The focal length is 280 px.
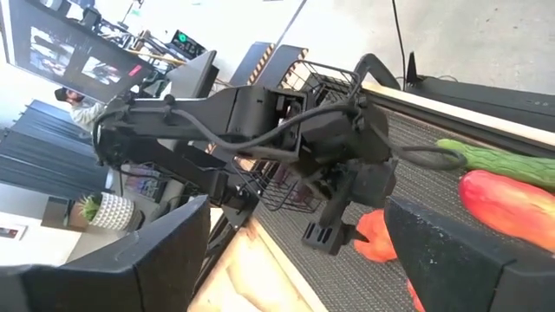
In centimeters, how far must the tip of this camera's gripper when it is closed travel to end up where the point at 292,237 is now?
50.8

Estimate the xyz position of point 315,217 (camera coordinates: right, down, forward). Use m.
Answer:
(0.082, 0.119, 0.572)

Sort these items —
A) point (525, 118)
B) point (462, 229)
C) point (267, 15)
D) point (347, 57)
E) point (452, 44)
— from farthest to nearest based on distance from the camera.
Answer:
point (267, 15)
point (347, 57)
point (452, 44)
point (525, 118)
point (462, 229)

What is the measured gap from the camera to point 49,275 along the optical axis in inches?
1.53

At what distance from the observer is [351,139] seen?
263 mm

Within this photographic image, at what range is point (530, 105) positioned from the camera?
0.67 metres

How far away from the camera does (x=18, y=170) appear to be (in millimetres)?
3672

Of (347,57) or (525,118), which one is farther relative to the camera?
(347,57)

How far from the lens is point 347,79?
2.136 ft

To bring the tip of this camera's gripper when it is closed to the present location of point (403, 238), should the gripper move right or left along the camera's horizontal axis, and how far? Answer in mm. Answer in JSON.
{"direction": "right", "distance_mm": 33}

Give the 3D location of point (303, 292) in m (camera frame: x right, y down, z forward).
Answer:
(0.055, 0.252, 0.526)

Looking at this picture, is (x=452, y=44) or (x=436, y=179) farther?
(x=452, y=44)

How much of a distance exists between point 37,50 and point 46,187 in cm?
393.5

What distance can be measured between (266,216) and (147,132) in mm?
394

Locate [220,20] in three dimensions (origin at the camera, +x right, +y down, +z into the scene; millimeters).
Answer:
(-794, -2029, 4114)

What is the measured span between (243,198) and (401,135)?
39.7 cm

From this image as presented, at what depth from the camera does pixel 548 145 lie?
350 mm

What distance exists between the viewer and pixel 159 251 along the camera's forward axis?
0.220ft

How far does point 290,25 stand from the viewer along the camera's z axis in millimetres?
2697

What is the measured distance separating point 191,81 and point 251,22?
2.71 meters

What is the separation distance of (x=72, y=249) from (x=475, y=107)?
5760 mm

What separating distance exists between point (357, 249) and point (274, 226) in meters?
0.24

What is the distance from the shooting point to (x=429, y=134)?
471 mm

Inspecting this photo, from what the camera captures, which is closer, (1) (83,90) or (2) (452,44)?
(1) (83,90)

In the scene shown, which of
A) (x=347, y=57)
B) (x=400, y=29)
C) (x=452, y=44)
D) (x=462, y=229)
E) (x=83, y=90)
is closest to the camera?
(x=462, y=229)

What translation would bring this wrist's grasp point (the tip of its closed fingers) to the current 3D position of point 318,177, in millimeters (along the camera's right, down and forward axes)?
(41, 4, 225)

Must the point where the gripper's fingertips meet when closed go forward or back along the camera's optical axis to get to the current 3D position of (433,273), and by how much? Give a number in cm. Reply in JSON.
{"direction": "back", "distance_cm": 2.9}
